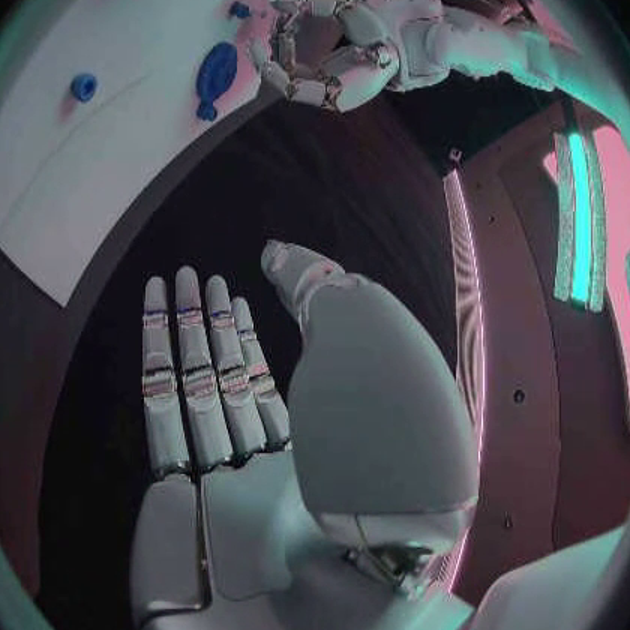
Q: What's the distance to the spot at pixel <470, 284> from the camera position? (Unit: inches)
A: Depth: 68.1 in.
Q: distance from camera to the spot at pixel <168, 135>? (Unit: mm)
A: 153 mm, roughly.
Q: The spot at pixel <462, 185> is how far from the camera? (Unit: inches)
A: It's 78.7 in away.
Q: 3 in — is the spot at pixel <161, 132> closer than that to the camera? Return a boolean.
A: False
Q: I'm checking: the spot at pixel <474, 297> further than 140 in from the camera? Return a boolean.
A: False
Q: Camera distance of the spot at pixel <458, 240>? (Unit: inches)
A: It's roughly 77.1 in from the lens.
